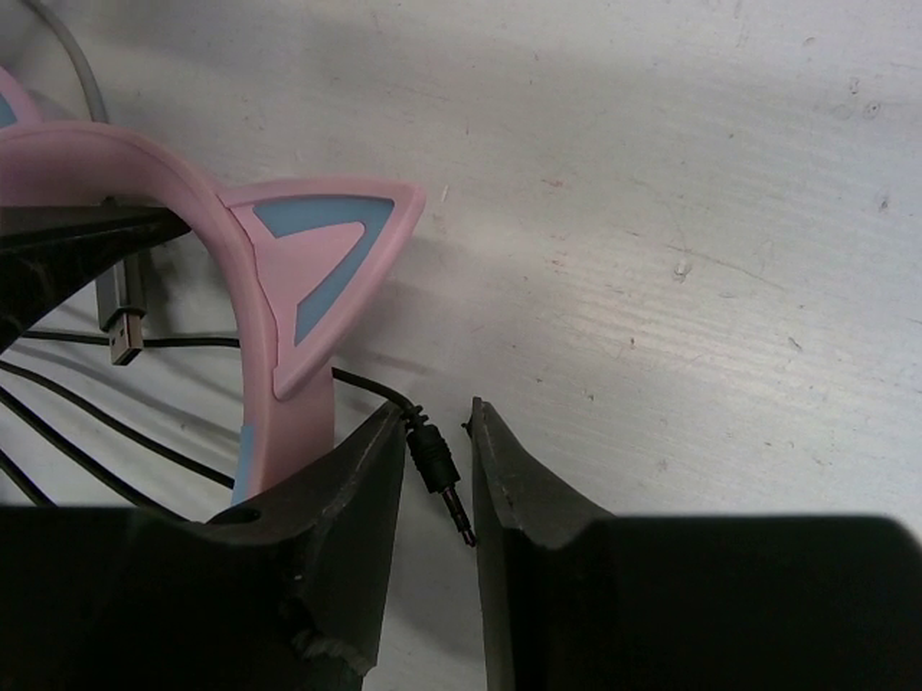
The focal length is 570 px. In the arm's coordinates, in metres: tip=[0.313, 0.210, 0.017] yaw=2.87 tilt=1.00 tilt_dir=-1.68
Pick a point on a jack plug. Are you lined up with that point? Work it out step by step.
Jack plug: at (442, 482)
Where the gripper would land, going straight down: (442, 416)
Offset right in the image ≈ 0.001 m
Offset up in the image ≈ -0.016 m
Image right, in the arm's axes = (cos(yaw), sin(yaw)) = (cos(2.87), sin(2.87)) = (-0.963, 0.268)
Image up, in the arm's axes = (-sin(yaw), cos(yaw)) = (-0.268, -0.963)
Move = offset right · image right + offset up · image up = 0.001 · (-0.963, 0.268) + (-0.016) · (-0.268, -0.963) = (0.003, 0.016) m
Target = tip + move = (0.313, 0.210) + (0.003, 0.016) = (0.316, 0.226) m
Distance to move = √(0.003² + 0.016²) = 0.016 m
Lined up (within 0.02 m)? 0.016 < 0.02, so yes
